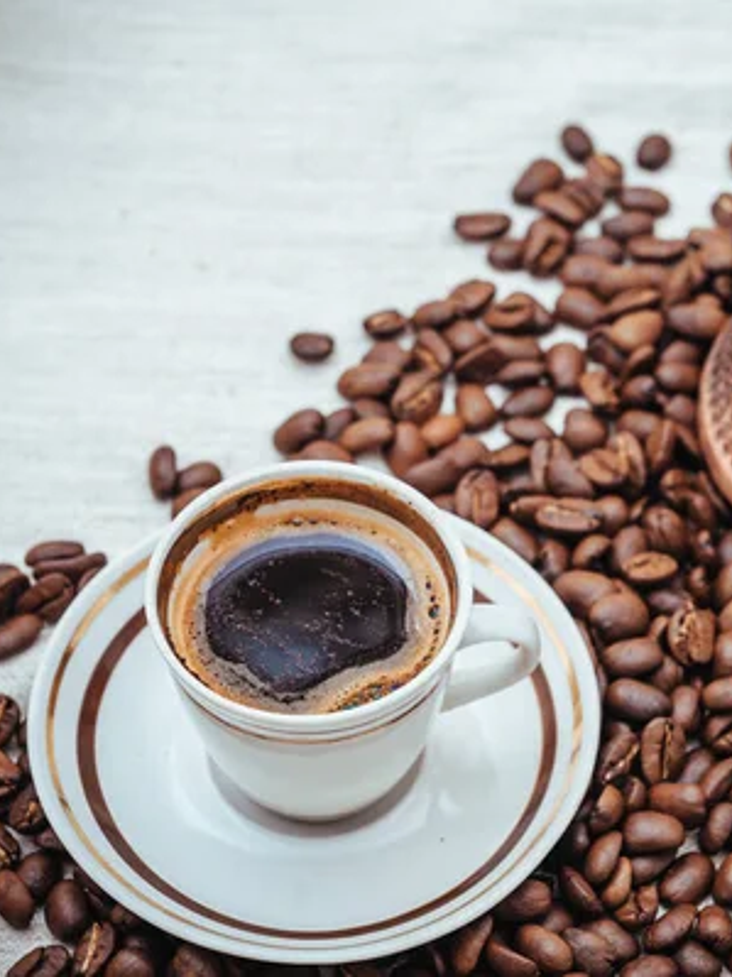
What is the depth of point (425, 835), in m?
0.466
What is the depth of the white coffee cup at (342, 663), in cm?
44.8
